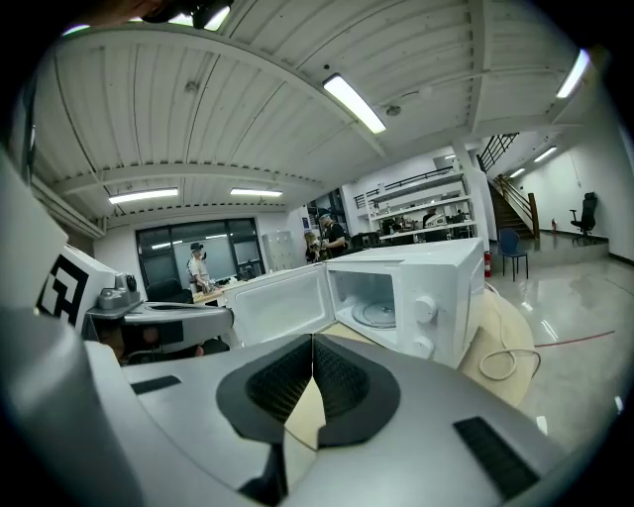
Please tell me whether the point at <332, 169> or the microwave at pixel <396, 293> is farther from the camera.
the point at <332, 169>
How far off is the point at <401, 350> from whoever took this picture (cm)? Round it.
29 cm
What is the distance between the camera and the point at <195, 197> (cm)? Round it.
288 cm
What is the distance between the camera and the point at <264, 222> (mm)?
4616 mm
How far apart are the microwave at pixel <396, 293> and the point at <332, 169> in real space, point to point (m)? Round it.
3.83 m
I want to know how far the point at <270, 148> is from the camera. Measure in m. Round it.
2.14 m
